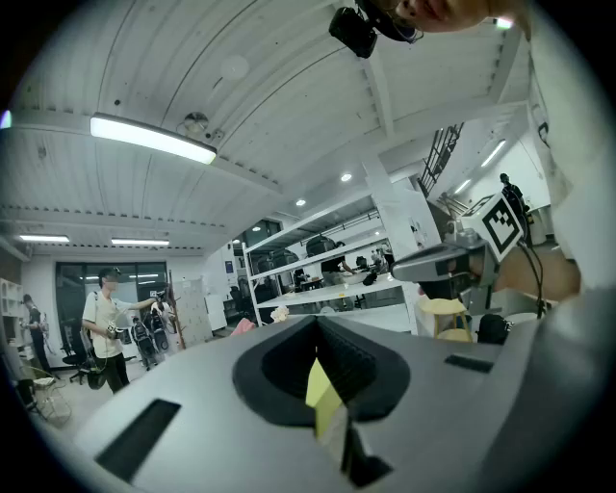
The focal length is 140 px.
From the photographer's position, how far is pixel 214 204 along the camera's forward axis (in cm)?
238.4

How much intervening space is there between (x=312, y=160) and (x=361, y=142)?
785mm

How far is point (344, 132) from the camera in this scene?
64.63 inches

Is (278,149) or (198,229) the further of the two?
(198,229)

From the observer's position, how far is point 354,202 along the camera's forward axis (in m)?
1.393

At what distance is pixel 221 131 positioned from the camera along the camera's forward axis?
3.861ft

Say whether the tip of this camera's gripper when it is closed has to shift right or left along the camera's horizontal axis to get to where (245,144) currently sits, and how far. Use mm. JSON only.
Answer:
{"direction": "left", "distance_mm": 799}

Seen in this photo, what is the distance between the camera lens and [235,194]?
2.351 m

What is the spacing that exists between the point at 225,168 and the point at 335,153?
5.139ft

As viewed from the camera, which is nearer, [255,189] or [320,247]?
[320,247]

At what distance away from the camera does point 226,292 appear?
457.9 cm

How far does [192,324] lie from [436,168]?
9.793 m

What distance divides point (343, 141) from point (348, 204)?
118.4 cm

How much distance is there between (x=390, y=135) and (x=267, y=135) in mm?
1598

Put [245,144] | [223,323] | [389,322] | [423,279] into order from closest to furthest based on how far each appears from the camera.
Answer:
[423,279]
[389,322]
[245,144]
[223,323]

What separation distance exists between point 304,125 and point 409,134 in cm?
144.9

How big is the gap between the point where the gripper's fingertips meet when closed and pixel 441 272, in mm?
160

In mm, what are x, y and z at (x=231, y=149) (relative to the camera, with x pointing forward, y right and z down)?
(1457, -973, -1185)

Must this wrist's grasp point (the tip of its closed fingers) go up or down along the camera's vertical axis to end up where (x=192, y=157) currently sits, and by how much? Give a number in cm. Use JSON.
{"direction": "up", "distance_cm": 88.8}

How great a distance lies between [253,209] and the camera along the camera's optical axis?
292.9cm

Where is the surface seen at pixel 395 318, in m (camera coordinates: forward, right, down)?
(1.296, 0.875, 0.752)

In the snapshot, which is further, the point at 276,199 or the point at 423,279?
the point at 276,199

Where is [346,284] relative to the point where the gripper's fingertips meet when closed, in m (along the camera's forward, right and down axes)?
(1.644, 0.443, 0.428)

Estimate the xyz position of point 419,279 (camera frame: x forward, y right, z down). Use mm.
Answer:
(165, 144, 45)

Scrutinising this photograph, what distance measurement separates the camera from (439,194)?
4.494 metres

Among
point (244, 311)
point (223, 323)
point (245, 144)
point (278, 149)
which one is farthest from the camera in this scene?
point (244, 311)

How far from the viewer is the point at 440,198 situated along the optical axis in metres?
4.541
